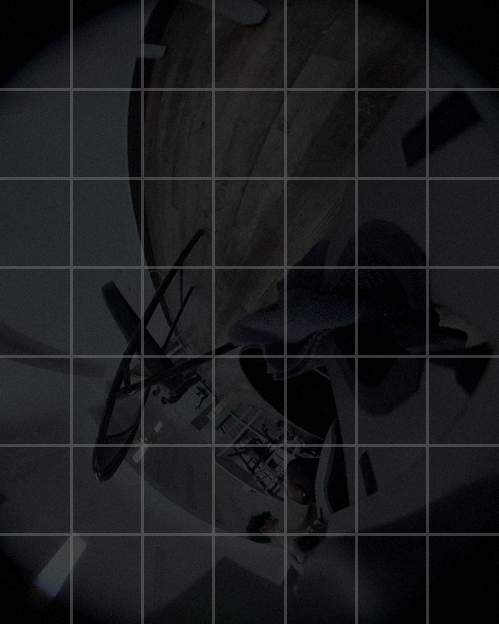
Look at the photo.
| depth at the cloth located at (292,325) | 8.1 centimeters |
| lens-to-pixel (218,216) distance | 42.2 centimeters |
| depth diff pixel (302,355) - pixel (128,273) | -98.2 centimeters |
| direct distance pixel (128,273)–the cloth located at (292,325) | 151.6 centimeters |
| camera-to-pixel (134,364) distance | 223.7 centimeters |
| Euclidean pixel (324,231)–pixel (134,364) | 318.1 centimeters |
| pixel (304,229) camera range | 28.1 centimeters |
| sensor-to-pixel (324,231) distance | 25.6 centimeters |
